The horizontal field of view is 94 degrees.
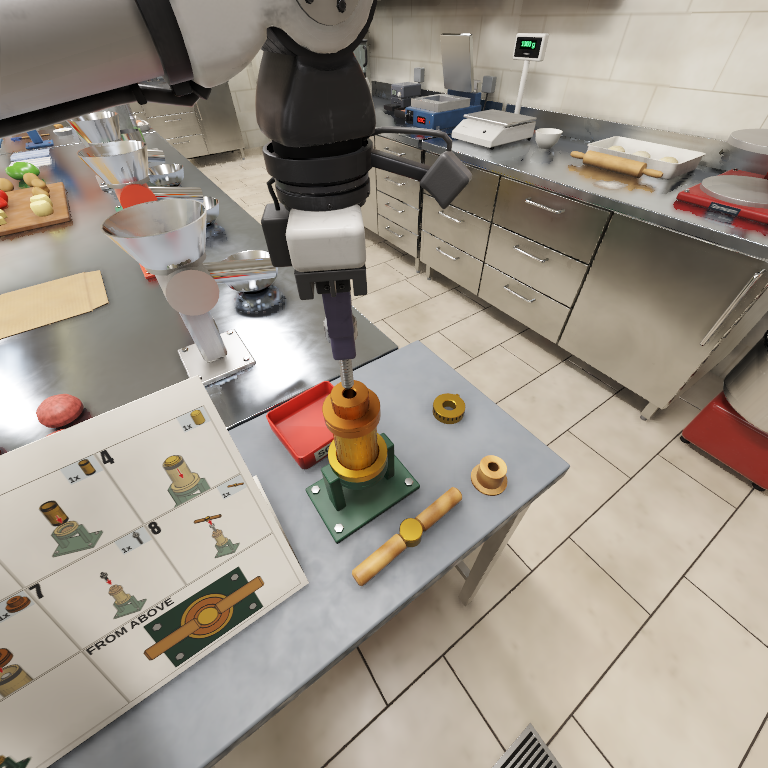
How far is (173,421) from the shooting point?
1.179ft

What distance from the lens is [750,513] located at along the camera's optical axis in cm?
139.9

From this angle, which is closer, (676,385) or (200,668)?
(200,668)

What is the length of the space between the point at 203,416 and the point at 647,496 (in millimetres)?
1719

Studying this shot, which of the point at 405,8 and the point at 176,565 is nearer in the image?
the point at 176,565

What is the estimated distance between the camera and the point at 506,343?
2140 millimetres

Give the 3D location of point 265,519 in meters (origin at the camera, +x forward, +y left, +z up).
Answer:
(0.422, 0.140, -0.160)

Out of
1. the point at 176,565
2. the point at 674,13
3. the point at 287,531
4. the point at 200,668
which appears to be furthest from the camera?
the point at 674,13

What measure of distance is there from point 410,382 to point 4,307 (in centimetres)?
109.0

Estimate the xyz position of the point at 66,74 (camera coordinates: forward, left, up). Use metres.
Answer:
(0.145, 0.129, 0.126)

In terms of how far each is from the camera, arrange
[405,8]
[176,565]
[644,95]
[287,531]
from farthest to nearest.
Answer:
1. [405,8]
2. [644,95]
3. [287,531]
4. [176,565]

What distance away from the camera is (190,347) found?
0.791 metres

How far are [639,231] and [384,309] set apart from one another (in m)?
1.436

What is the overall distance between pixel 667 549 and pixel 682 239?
112.0 cm

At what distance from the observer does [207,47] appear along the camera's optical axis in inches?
6.06

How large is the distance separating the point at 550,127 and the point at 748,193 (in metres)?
1.192

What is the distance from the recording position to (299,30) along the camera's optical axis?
0.165 m

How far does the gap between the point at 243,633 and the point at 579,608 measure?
1208 mm

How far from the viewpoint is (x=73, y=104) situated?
16.6 cm

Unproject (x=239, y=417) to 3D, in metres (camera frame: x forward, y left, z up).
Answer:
(0.665, 0.269, -0.062)

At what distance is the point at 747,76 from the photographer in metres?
1.400

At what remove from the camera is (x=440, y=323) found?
229.2 centimetres
